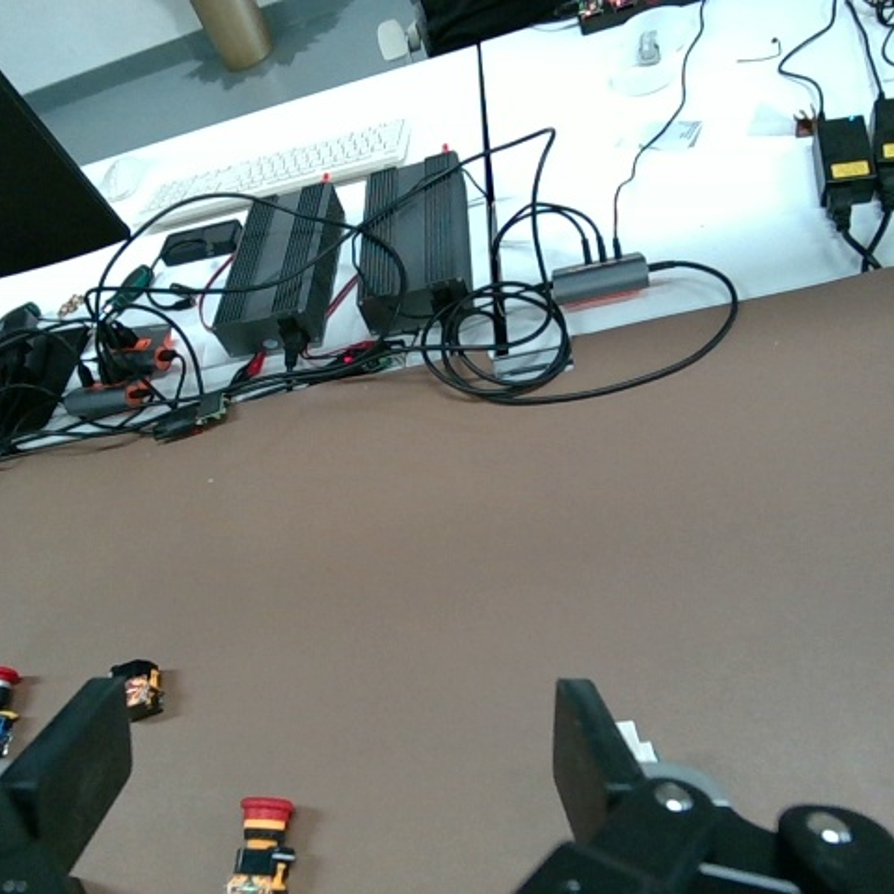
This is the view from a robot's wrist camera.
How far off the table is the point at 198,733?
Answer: 0 millimetres
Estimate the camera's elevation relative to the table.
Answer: 536 millimetres
